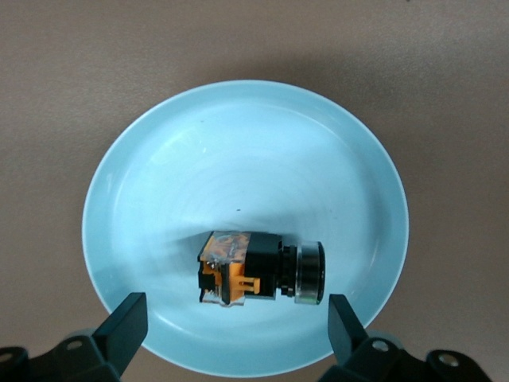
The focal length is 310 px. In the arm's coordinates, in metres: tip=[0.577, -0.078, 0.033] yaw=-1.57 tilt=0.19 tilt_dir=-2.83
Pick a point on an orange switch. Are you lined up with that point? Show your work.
Orange switch: pixel (263, 270)
Going straight down, the gripper lands at: (237, 307)
Gap right in the image ≈ 0.015 m
Gap up in the image ≈ 0.024 m
Image right, in the arm's axes = (cos(yaw), sin(yaw)) = (cos(-1.57), sin(-1.57)) = (0.001, -1.000)
Image up, in the arm's axes = (-sin(yaw), cos(yaw)) = (1.000, 0.001)
Move = gap right × image right + gap up × image up = 0.015 × (0.001, -1.000) + 0.024 × (1.000, 0.001) = (0.024, -0.015) m
New position = tip + move = (0.577, -0.078) + (0.024, -0.015) = (0.601, -0.093) m
Distance to move = √(0.024² + (-0.015)²) = 0.028 m
Lined up (within 0.02 m)? 0.028 ≥ 0.02, so no
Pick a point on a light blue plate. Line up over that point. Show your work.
Light blue plate: pixel (238, 152)
Going straight down, the gripper lands at: (237, 307)
Gap right in the image ≈ 0.004 m
Gap up in the image ≈ 0.080 m
Image right, in the arm's axes = (cos(yaw), sin(yaw)) = (cos(-1.57), sin(-1.57)) = (0.001, -1.000)
Image up, in the arm's axes = (-sin(yaw), cos(yaw)) = (1.000, 0.001)
Move = gap right × image right + gap up × image up = 0.004 × (0.001, -1.000) + 0.080 × (1.000, 0.001) = (0.080, -0.004) m
New position = tip + move = (0.577, -0.078) + (0.080, -0.004) = (0.657, -0.082) m
Distance to move = √(0.080² + (-0.004)²) = 0.080 m
Lined up already (within 0.02 m)? 0.080 ≥ 0.02, so no
